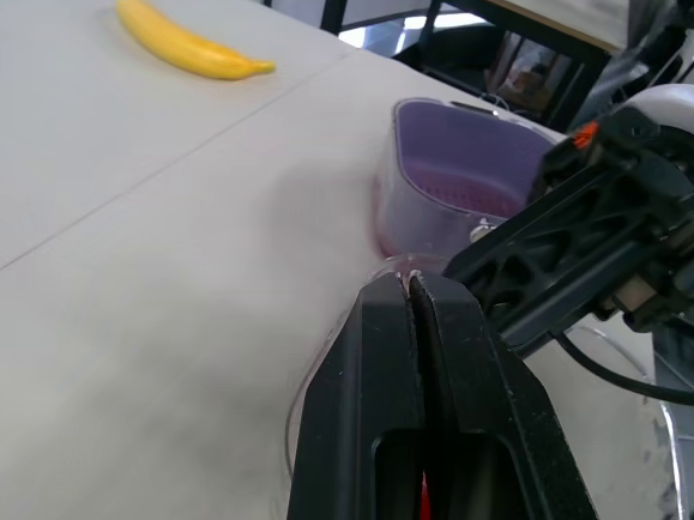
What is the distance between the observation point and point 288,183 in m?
0.377

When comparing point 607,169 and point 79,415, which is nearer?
point 607,169

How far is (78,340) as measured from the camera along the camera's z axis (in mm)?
245

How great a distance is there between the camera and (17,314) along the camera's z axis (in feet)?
0.813

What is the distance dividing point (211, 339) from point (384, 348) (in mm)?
215

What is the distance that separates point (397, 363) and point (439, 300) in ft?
0.055

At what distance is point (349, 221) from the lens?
362 millimetres

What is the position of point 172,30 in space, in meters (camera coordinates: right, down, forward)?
(-0.172, -0.225, 0.460)

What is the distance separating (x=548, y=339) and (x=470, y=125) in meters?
0.314

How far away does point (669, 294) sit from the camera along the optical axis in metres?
0.122

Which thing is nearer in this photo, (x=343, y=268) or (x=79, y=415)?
(x=79, y=415)

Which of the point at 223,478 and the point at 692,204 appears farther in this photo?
the point at 223,478

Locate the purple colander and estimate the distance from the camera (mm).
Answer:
(469,173), 423 mm

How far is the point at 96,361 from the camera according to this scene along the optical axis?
24.0cm

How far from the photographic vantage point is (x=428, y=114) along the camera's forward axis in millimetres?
386

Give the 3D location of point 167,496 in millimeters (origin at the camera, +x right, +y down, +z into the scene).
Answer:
(-77, 102, 206)

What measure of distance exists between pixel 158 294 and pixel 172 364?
0.160 ft

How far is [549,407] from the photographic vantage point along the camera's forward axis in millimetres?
61
